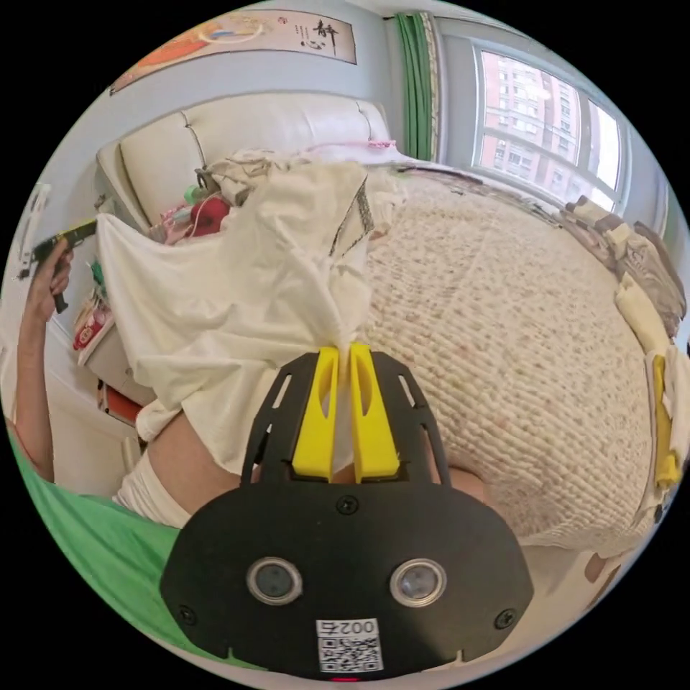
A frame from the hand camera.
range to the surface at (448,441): 18 cm
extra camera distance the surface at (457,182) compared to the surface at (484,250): 44 cm
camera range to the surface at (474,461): 17 cm
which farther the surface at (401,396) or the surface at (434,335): The surface at (434,335)
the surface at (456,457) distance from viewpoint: 18 cm
